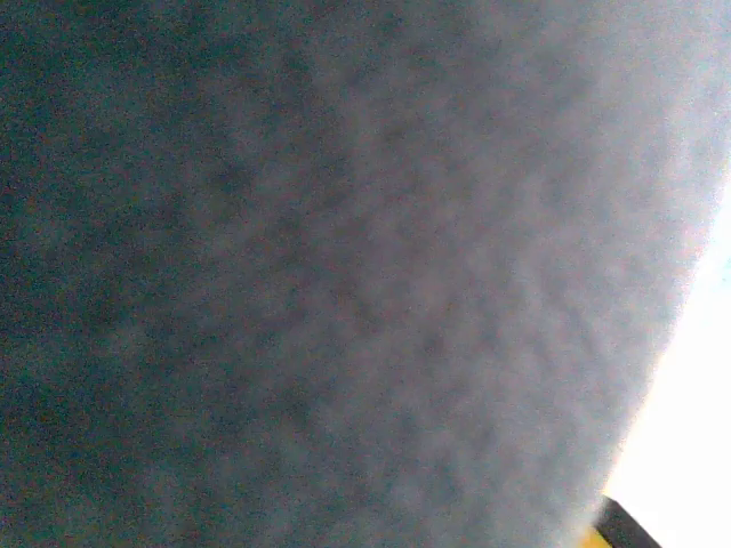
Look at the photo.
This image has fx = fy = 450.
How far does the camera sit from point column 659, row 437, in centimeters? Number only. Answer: 39.1
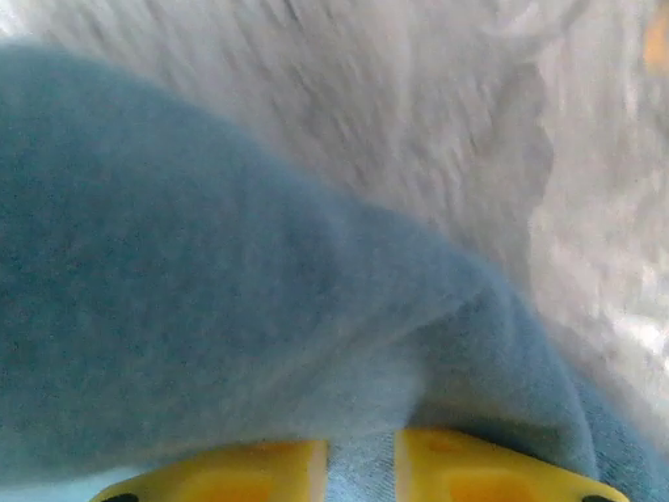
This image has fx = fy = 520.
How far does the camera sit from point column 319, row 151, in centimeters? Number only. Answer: 6.6
